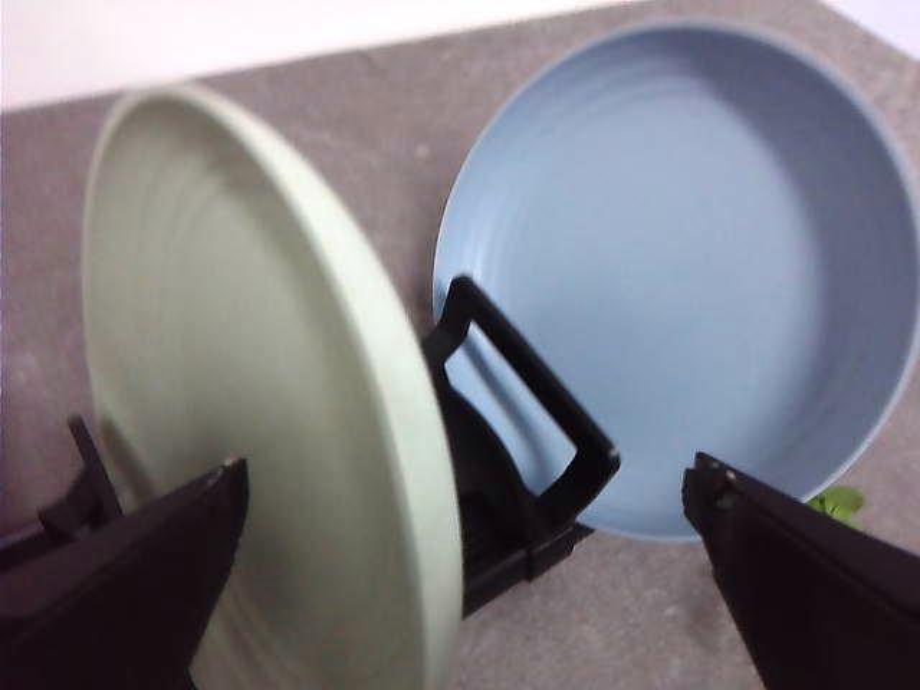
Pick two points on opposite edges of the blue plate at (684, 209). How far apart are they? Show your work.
Physical size ~ 19.5 cm
Edges: (554, 64), (837, 475)
Size in the image = sqrt((837 - 554)**2 + (475 - 64)**2) = 499 px
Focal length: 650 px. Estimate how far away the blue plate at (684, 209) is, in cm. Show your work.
Depth = focal length * physical size / size in the image = 650 * 19.5 / 499 = 25.4 cm
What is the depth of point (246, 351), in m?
0.164
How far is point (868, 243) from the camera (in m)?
0.216
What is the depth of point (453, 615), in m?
0.125
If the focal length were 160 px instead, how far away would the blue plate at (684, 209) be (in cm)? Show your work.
Depth = focal length * physical size / size in the image = 160 * 19.5 / 499 = 6.3 cm
